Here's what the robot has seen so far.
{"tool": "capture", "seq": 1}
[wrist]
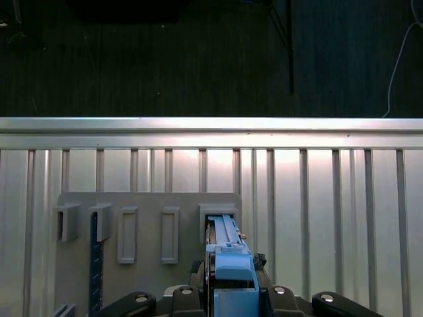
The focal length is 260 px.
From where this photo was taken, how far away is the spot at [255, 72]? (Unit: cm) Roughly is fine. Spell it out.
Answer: One hundred fourteen centimetres
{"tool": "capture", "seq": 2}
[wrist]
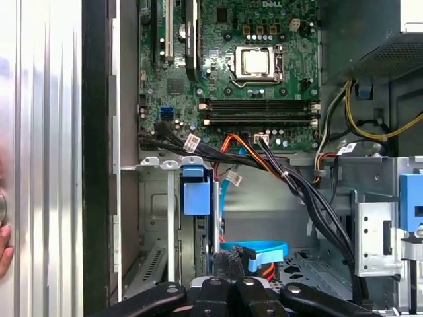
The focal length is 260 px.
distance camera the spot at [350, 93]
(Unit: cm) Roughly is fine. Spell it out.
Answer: Thirty-four centimetres
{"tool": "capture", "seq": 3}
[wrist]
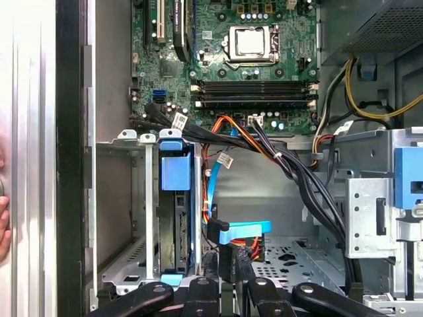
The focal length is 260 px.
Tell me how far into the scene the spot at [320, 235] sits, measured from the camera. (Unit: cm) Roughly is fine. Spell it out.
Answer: Thirty-four centimetres
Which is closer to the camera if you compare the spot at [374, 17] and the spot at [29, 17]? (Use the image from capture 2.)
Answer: The spot at [374, 17]
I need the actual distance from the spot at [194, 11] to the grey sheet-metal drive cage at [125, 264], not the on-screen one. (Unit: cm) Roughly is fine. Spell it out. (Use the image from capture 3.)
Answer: Thirty-two centimetres
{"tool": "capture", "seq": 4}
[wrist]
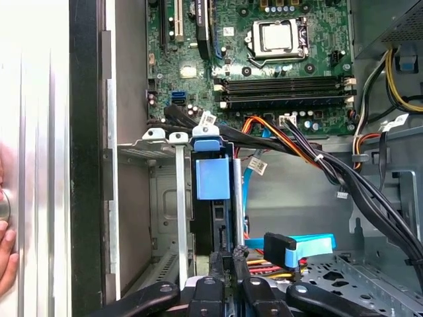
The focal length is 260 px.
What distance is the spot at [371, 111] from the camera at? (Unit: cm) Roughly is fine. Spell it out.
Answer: Thirty-one centimetres
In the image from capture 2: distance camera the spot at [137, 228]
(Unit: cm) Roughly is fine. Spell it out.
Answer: Thirty-five centimetres
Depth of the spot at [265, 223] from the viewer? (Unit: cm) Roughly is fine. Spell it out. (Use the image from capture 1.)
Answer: Thirty centimetres
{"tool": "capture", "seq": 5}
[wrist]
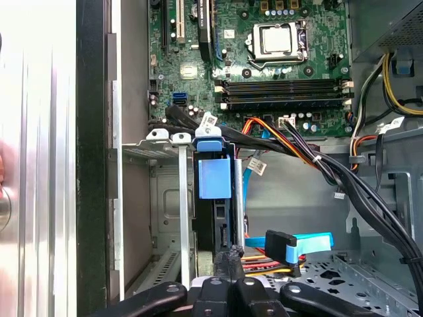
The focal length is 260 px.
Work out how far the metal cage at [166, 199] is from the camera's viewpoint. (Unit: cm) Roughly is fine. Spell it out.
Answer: Thirty-three centimetres
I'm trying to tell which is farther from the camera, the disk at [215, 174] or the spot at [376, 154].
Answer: The spot at [376, 154]
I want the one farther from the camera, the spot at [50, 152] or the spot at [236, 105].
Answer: The spot at [50, 152]
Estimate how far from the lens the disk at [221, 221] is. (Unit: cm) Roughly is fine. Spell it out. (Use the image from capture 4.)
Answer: Seventeen centimetres
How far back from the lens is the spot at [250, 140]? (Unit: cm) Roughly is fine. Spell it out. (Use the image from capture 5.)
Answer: Twenty-five centimetres
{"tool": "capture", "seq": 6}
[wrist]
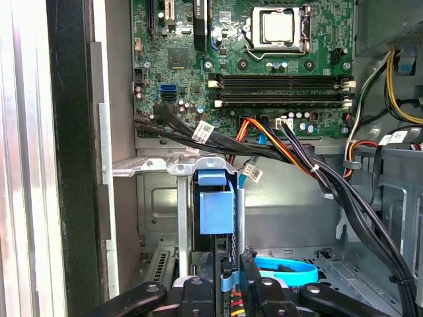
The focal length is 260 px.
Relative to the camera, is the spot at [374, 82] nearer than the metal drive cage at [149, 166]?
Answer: Nope
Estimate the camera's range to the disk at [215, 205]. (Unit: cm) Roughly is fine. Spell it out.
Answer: Sixteen centimetres
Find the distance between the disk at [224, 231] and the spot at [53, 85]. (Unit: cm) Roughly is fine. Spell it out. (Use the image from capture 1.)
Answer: One hundred twenty-two centimetres
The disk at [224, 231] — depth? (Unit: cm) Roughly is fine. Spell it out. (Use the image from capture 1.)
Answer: Twenty centimetres
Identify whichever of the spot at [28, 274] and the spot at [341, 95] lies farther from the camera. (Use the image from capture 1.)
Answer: The spot at [341, 95]
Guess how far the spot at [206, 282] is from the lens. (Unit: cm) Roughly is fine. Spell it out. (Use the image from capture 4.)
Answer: Eleven centimetres
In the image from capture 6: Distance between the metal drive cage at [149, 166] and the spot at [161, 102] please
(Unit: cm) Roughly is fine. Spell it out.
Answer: Fifteen centimetres
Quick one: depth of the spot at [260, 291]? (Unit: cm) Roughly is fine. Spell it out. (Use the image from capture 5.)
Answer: Ten centimetres
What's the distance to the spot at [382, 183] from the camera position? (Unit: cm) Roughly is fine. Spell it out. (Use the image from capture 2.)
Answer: Twenty-three centimetres
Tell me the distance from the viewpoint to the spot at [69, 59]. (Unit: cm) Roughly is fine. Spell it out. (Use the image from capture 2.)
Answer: Thirty-seven centimetres
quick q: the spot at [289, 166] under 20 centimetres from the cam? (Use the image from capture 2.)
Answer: Nope
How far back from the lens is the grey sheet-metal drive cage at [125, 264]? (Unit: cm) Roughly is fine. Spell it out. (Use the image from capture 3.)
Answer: Twenty-four centimetres
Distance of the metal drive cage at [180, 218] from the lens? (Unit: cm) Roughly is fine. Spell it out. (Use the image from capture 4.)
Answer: Seventeen centimetres
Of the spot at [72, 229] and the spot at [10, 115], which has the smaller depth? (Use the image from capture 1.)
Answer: The spot at [72, 229]
